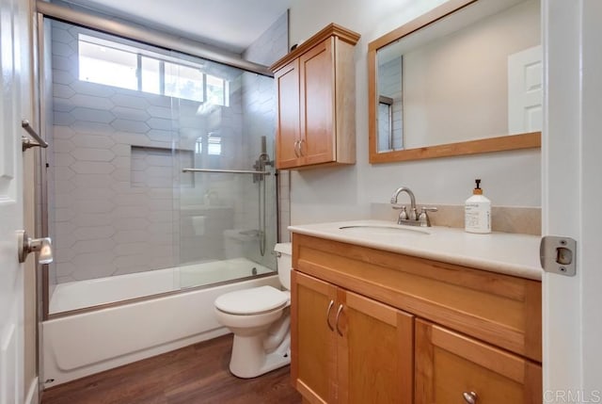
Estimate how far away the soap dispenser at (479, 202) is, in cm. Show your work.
Edge pixels: (478, 178), (477, 233)
True span ≈ 21.5 cm
Apparent span = √((478 − 477)² + (233 − 178)²) = 55 px
Focal length ≈ 280 px
Depth = focal length × true span ÷ apparent span = 280 × 21.5 ÷ 55 = 109.5 cm
